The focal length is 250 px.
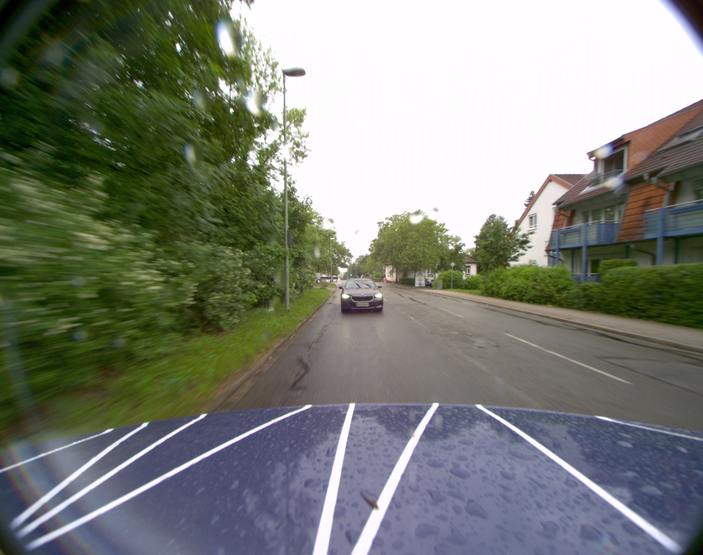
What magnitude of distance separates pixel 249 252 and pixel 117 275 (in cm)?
597

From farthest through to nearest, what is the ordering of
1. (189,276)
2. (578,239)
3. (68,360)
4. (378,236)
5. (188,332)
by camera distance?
(378,236) → (578,239) → (188,332) → (189,276) → (68,360)

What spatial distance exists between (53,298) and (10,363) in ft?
2.01

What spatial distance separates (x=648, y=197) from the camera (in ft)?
37.8

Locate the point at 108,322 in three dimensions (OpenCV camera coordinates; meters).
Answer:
(-3.09, 0.53, 3.11)

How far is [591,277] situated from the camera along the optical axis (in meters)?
14.8

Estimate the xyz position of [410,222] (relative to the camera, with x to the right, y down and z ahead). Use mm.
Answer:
(9486, -9615, 40863)

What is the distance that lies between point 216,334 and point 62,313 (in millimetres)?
3479

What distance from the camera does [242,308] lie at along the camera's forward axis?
7.19 meters

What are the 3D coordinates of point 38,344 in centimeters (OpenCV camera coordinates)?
(-245, 50, 192)

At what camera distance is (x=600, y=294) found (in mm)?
9672

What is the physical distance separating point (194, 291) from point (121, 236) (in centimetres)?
150

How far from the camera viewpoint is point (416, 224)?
135 feet

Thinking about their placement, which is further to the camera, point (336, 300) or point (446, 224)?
point (446, 224)

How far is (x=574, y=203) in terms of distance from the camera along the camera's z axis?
47.9ft

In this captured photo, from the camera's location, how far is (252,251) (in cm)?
856

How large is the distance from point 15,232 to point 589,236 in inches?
757

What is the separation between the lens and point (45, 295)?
2.16 meters

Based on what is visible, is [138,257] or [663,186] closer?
[138,257]

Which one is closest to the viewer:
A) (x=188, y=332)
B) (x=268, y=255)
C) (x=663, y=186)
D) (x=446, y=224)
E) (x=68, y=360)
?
(x=68, y=360)

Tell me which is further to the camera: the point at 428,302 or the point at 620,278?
the point at 428,302

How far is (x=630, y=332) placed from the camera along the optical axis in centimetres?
713

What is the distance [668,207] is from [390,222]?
136 feet
